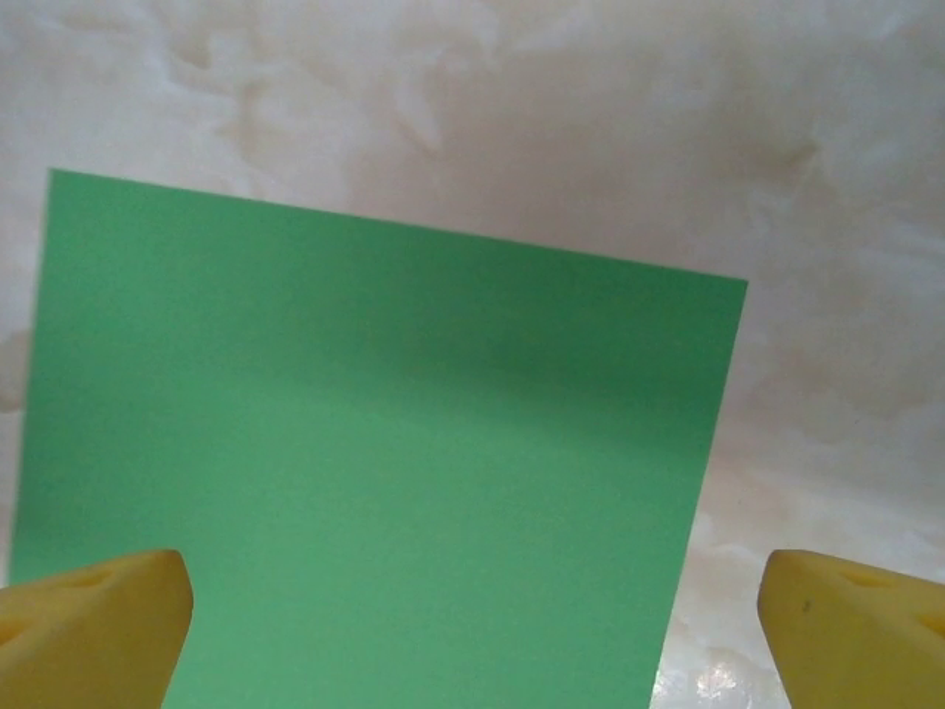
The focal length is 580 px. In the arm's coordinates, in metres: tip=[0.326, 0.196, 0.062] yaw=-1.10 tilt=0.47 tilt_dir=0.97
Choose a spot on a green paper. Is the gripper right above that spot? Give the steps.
Green paper: at (415, 446)
Spot straight below the gripper: (525, 494)
Offset right in the image: about -0.028 m
Offset up in the image: about 0.011 m
Image right, in the arm's axes = (cos(yaw), sin(yaw)) = (cos(-1.10), sin(-1.10)) = (0.454, -0.891)
Image up, in the arm's axes = (-sin(yaw), cos(yaw)) = (0.891, 0.454)
Move = offset right * image right + offset up * image up = -0.028 * (0.454, -0.891) + 0.011 * (0.891, 0.454) = (-0.003, 0.030) m
Goal = tip + move = (0.326, 0.196) + (-0.003, 0.030) = (0.323, 0.226) m
Distance to move = sqrt((-0.003)^2 + 0.030^2) = 0.030 m
Lined up (within 0.02 m)? 0.030 >= 0.02, so no
